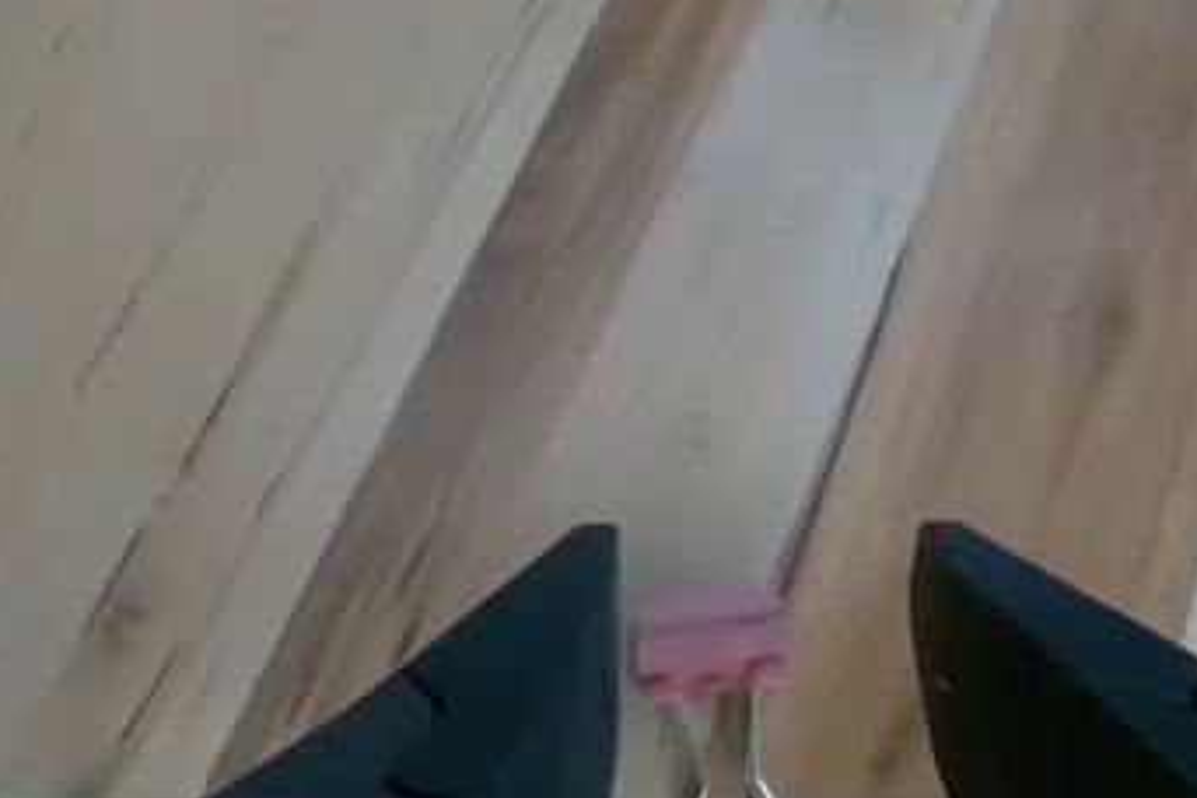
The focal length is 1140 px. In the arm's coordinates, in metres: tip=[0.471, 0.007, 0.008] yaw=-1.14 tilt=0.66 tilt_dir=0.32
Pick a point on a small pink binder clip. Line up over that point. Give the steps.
Small pink binder clip: at (708, 645)
Where the gripper would land: (768, 585)
Gap right in the picture ≈ -0.007 m
Gap up in the picture ≈ -0.006 m
Picture right, in the arm's axes = (cos(yaw), sin(yaw)) = (cos(-1.14), sin(-1.14)) = (0.418, -0.909)
Picture up, in the arm's axes = (-sin(yaw), cos(yaw)) = (0.909, 0.418)
Move = gap right · picture right + gap up · picture up = -0.007 · (0.418, -0.909) + (-0.006) · (0.909, 0.418) = (-0.008, 0.004) m
Target = tip + move = (0.471, 0.007) + (-0.008, 0.004) = (0.463, 0.011) m
Length of the move = √((-0.008)² + 0.004²) = 0.009 m
Lined up already (within 0.02 m)? 0.009 < 0.02, so yes
